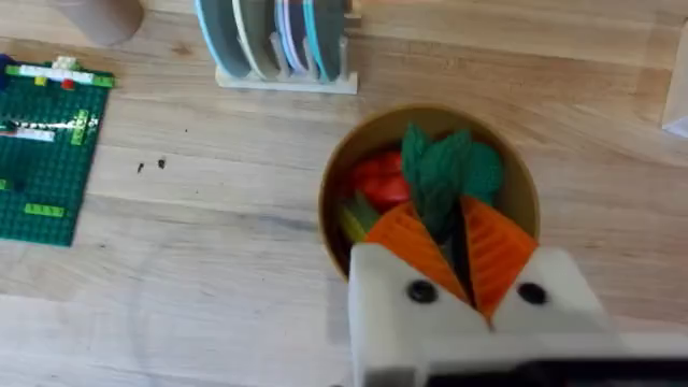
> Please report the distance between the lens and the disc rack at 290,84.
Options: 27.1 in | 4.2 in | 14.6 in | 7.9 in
14.6 in
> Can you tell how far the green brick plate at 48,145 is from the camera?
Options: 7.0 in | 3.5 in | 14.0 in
14.0 in
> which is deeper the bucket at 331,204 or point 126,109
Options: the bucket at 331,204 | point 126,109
point 126,109
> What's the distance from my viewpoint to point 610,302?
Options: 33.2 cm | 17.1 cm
33.2 cm
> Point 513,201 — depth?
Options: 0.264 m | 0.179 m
0.264 m
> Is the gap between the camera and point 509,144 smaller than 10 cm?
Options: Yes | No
No
